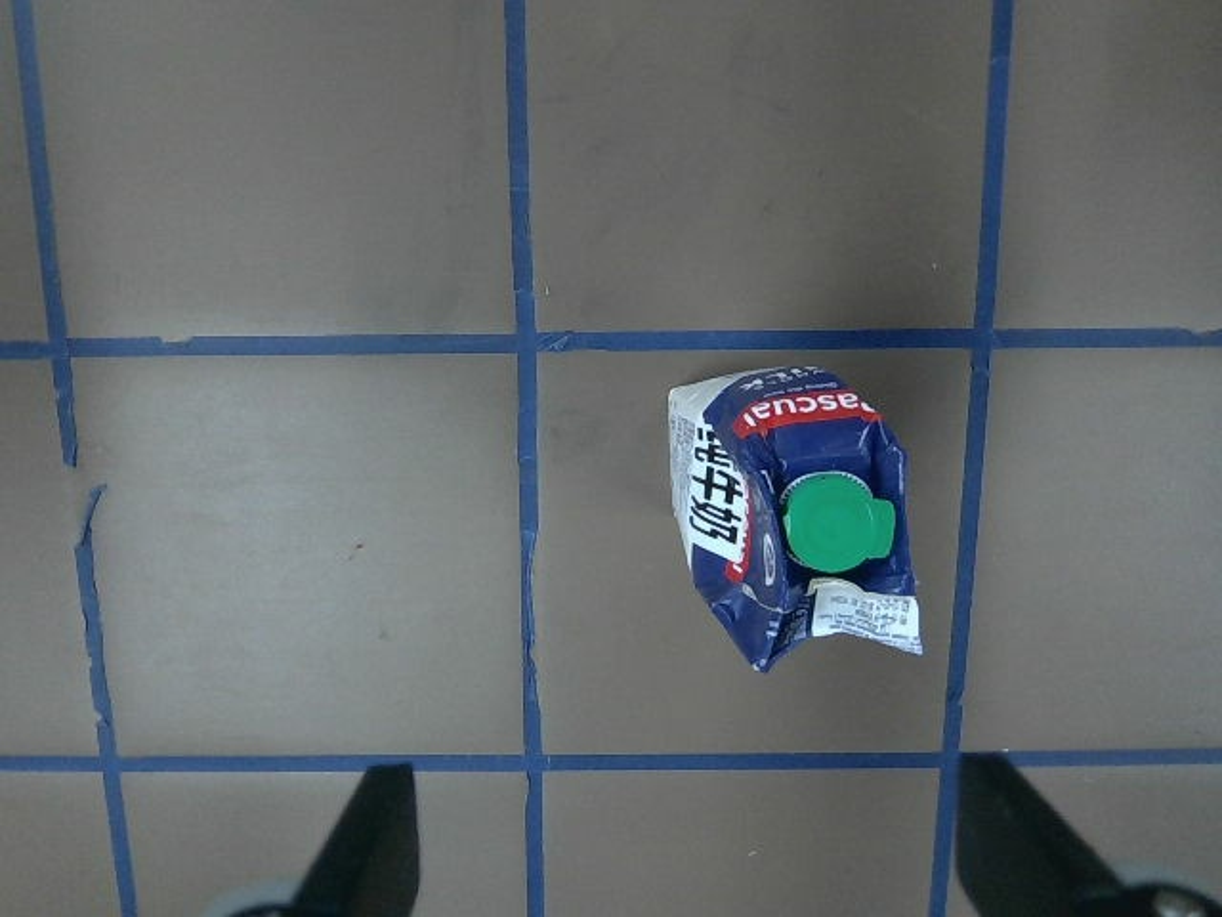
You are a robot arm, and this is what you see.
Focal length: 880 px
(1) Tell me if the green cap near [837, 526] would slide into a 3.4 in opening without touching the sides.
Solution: Yes.
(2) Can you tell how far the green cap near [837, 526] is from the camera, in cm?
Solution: 28.4 cm.
